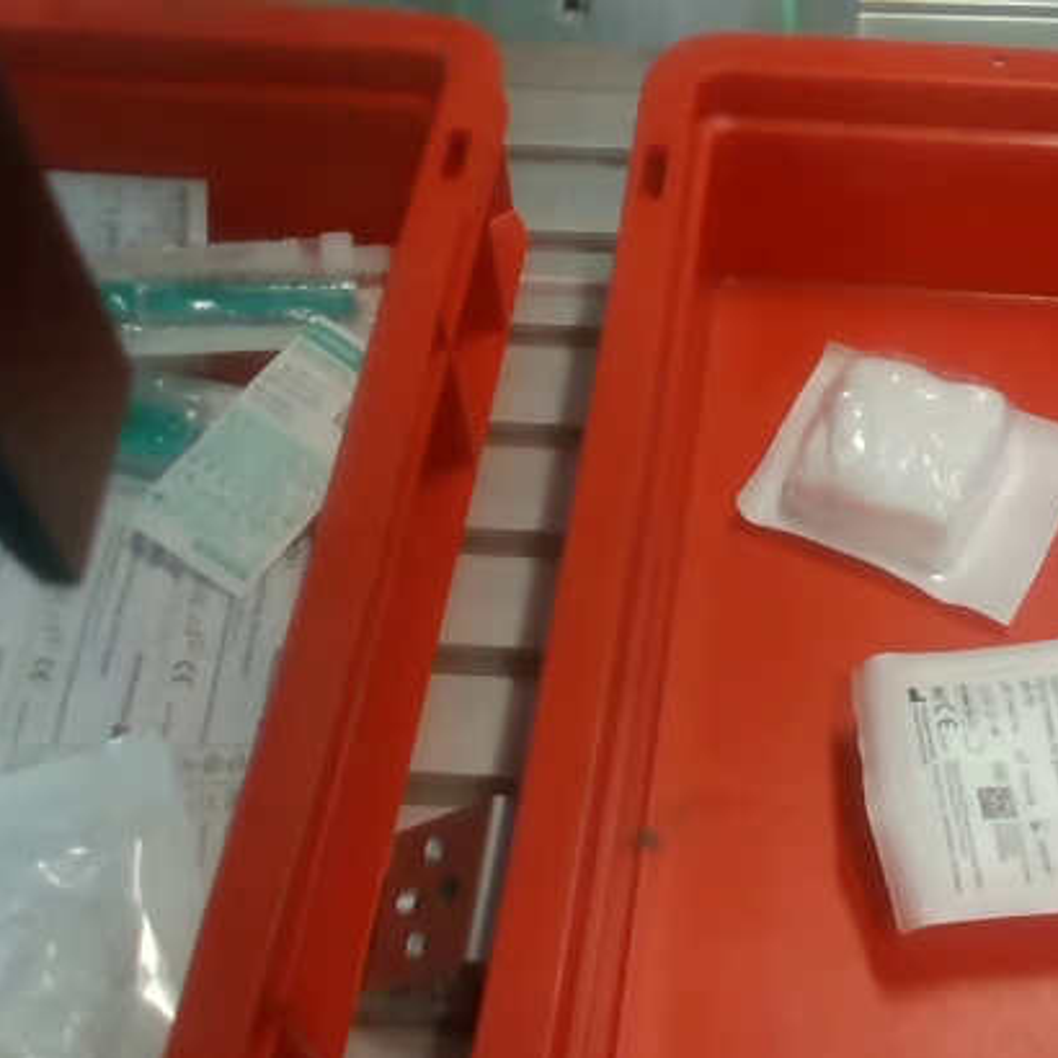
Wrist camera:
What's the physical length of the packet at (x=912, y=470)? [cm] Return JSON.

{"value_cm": 8.5}

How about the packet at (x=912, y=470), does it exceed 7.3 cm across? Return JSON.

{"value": false}

